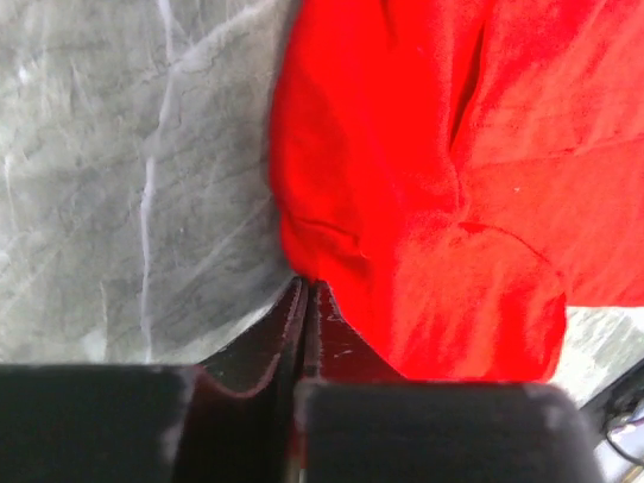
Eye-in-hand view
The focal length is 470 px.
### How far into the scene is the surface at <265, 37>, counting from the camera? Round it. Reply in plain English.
The z-distance from the camera to the surface at <265, 37> is 11 centimetres.

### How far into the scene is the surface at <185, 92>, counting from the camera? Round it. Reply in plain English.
The z-distance from the camera to the surface at <185, 92> is 11 centimetres.

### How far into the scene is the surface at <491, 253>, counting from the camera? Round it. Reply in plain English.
The z-distance from the camera to the surface at <491, 253> is 20 centimetres.

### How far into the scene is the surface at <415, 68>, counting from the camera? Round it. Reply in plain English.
The z-distance from the camera to the surface at <415, 68> is 12 centimetres.

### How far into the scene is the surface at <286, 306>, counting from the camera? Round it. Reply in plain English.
The z-distance from the camera to the surface at <286, 306> is 12 centimetres.

